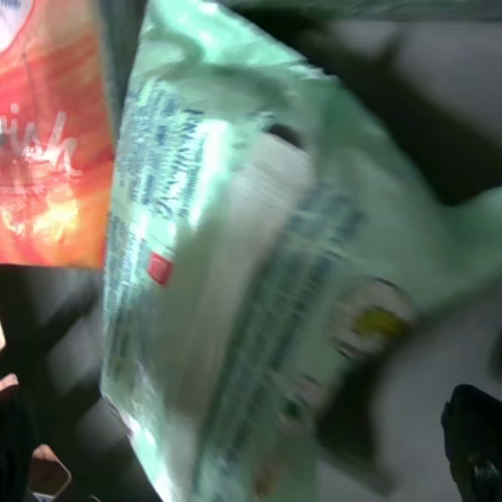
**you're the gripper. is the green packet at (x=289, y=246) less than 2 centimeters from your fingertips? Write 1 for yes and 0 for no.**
0

